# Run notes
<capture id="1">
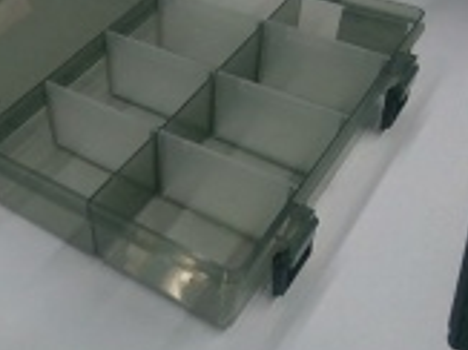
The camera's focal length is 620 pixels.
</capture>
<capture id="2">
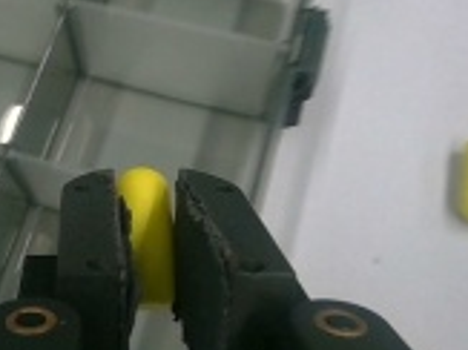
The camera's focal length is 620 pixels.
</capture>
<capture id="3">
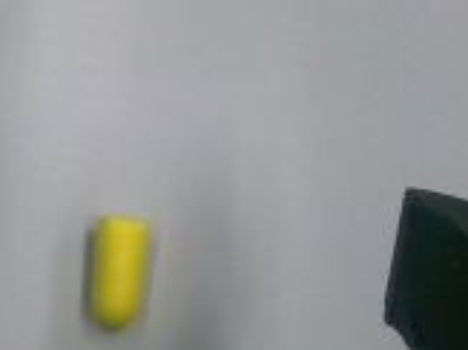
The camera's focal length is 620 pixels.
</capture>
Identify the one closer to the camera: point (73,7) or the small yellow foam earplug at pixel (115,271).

the small yellow foam earplug at pixel (115,271)

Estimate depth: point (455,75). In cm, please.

~18.6 cm

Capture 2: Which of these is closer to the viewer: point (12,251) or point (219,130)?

point (12,251)

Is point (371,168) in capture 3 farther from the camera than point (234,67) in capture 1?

no

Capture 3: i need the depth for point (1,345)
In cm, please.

~13.4 cm

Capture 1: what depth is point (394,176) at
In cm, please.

~31.1 cm

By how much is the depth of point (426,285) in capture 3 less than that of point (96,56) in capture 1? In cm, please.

21.5 cm

